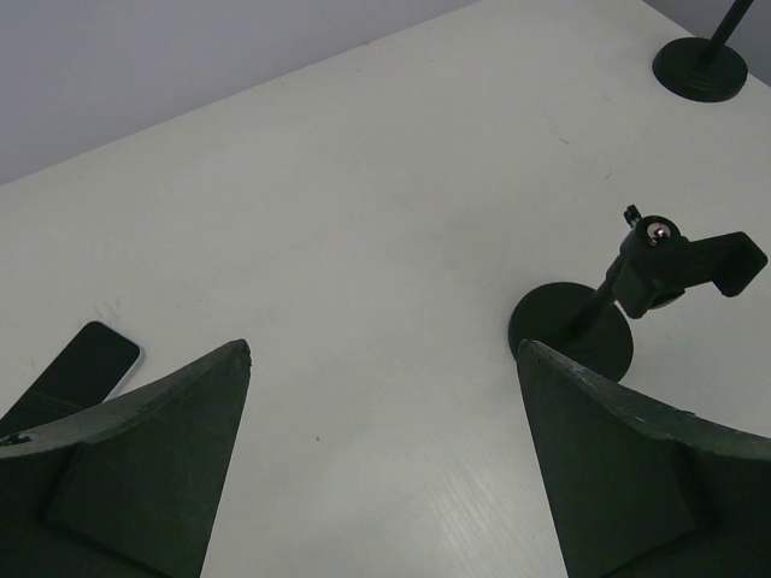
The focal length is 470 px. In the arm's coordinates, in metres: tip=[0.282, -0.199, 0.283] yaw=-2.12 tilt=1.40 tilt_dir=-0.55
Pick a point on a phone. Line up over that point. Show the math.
Phone: at (98, 361)
Going straight down, the gripper lands at: (392, 480)
Offset right in the picture ≈ -0.268 m
Offset up in the picture ≈ 0.100 m
Picture right, in the arm's axes = (cos(yaw), sin(yaw)) = (cos(-2.12), sin(-2.12)) = (-0.522, -0.853)
Picture up, in the arm's axes = (-sin(yaw), cos(yaw)) = (0.853, -0.522)
Move = offset right × picture right + offset up × picture up = -0.268 × (-0.522, -0.853) + 0.100 × (0.853, -0.522) = (0.225, 0.176) m
Target = tip + move = (0.282, -0.199) + (0.225, 0.176) = (0.507, -0.023) m
Length of the move = √(0.225² + 0.176²) = 0.286 m
Lined up before the move (within 0.02 m)? 0.286 ≥ 0.02, so no
